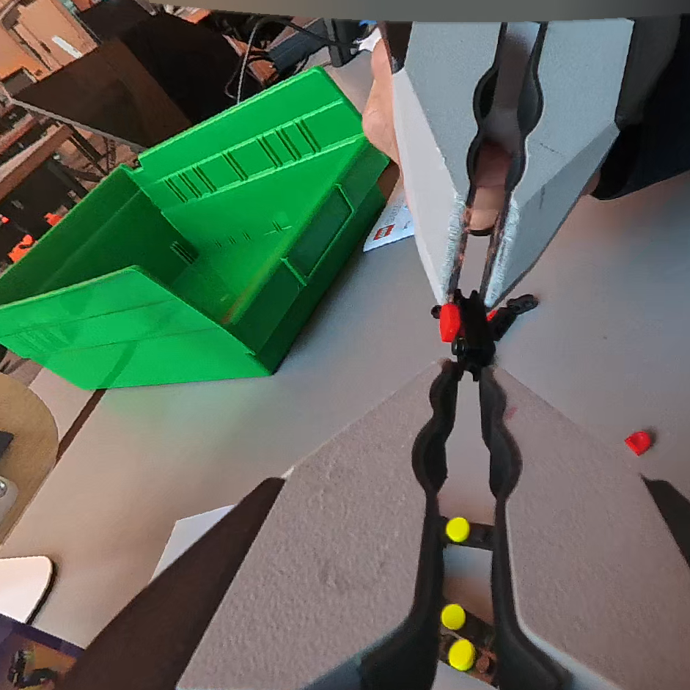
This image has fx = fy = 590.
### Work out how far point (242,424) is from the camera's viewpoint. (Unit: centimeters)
Maybe 38.2 centimeters.

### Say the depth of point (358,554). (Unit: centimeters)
Somewhere near 8.0 centimeters.

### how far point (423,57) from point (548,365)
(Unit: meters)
The distance is about 0.141 meters.

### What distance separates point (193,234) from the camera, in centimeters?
Roughly 66.3 centimeters from the viewpoint.

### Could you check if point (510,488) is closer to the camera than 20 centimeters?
Yes.

